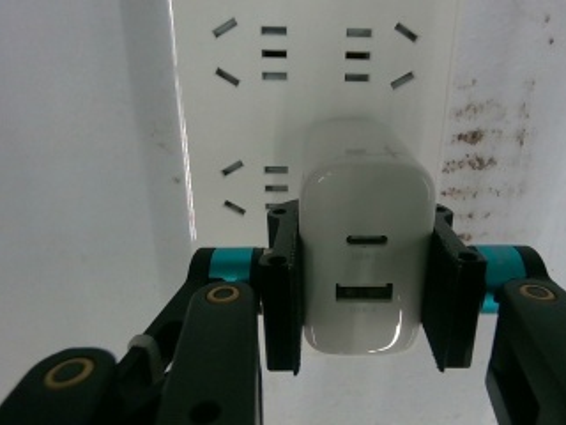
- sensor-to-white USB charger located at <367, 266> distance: 8.9 centimeters
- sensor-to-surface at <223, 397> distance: 4.9 centimeters
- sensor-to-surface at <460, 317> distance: 7.8 centimeters
